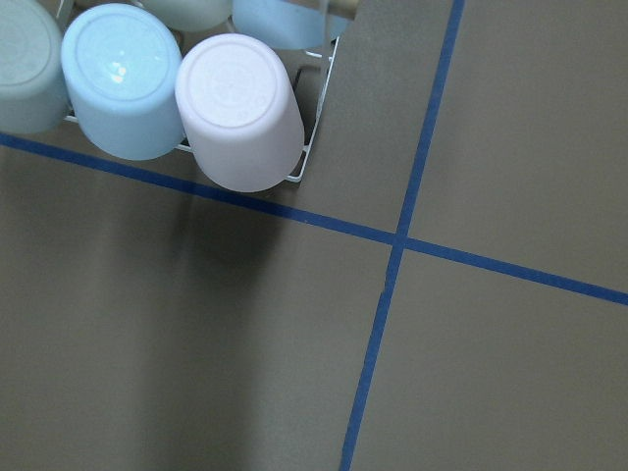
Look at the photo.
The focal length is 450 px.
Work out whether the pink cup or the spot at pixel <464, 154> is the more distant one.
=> The spot at pixel <464, 154> lies farther out.
